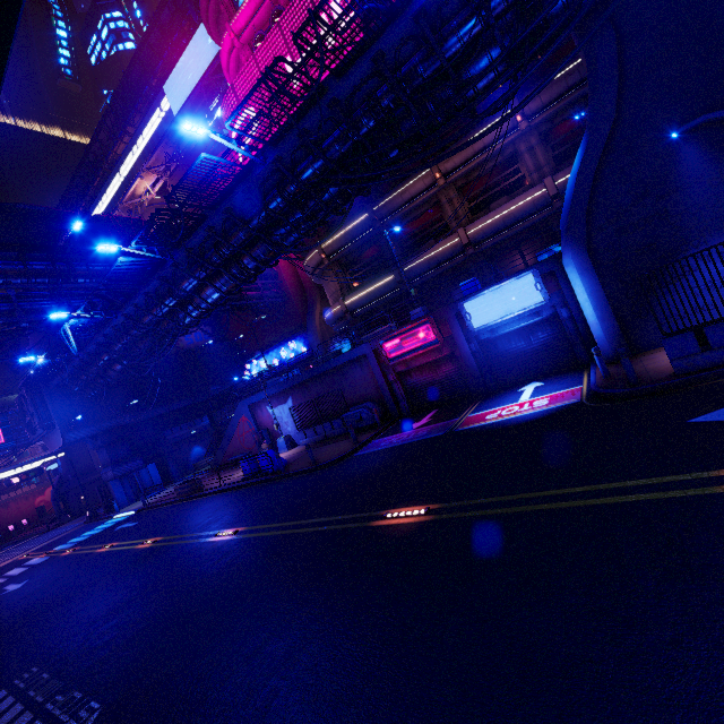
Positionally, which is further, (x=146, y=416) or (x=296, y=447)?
(x=146, y=416)

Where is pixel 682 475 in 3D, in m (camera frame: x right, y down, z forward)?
(5.05, 1.79, 5.70)

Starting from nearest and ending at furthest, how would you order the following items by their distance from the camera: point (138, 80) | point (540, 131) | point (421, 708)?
point (421, 708) → point (540, 131) → point (138, 80)

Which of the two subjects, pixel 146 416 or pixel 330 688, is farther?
pixel 146 416

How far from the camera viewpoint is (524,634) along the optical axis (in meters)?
4.09

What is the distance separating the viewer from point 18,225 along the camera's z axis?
851 inches

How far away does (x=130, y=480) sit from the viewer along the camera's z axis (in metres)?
33.8

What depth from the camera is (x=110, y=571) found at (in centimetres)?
1388

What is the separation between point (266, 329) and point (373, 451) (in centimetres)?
3243

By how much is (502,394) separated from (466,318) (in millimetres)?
3987

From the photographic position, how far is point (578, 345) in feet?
52.2

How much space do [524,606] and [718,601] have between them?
1.88m

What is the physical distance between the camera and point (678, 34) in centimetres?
1112

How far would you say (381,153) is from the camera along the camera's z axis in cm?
1391

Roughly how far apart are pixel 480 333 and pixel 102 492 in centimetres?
3726

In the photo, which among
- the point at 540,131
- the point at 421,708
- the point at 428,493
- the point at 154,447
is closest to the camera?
the point at 421,708

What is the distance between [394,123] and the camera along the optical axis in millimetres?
13180

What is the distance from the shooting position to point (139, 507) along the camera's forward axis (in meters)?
28.4

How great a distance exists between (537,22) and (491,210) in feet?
39.1

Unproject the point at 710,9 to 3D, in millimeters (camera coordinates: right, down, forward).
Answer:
(10288, -10388, 10672)

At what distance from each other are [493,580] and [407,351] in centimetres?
1514

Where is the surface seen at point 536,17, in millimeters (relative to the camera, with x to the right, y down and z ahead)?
(4975, -9806, 10305)

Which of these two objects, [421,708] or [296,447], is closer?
[421,708]
